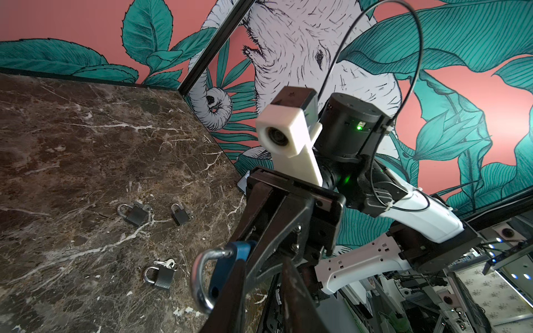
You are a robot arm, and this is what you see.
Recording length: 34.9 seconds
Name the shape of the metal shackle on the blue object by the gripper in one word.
Curved
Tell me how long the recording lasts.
34.9 seconds
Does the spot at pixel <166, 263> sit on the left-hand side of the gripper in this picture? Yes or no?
Yes
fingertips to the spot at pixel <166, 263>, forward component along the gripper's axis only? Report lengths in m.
0.187 meters
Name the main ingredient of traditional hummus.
Chickpeas
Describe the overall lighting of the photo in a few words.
Rather dim, with dark shadows
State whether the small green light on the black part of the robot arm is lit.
The small green light is lit.
